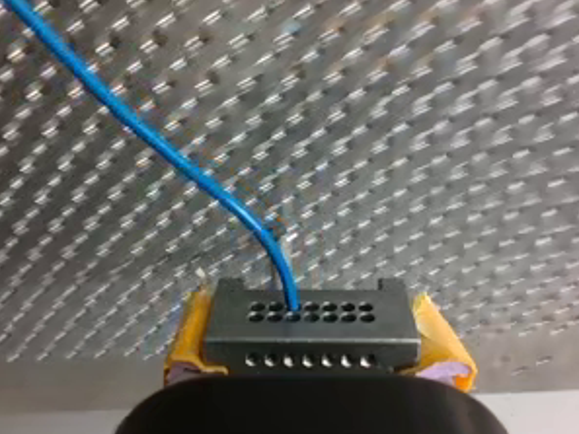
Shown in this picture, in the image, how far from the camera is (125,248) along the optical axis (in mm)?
341

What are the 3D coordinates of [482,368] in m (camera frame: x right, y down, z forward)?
(0.135, 0.107, 0.407)

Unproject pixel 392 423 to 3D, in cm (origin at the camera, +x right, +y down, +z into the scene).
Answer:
(1.4, 2.9, 8.1)

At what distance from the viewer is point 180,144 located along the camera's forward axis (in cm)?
29.8

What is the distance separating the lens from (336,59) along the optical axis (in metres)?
0.27

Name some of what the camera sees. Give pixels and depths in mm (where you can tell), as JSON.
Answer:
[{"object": "dark grey connector", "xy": [312, 329], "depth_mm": 122}, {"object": "blue cable", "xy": [141, 129]}]

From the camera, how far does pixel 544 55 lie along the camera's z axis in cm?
26.5

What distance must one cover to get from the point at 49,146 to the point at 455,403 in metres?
0.27

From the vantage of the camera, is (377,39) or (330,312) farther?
(377,39)

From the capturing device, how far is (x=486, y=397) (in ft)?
1.40

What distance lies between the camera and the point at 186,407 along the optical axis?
86 mm

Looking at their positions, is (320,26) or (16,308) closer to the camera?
(320,26)

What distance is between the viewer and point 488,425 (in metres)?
0.08

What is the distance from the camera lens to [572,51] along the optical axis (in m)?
0.26

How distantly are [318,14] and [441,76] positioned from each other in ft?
0.21

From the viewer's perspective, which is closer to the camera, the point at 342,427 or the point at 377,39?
the point at 342,427

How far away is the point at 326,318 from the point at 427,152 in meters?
0.19

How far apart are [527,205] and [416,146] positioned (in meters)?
0.07
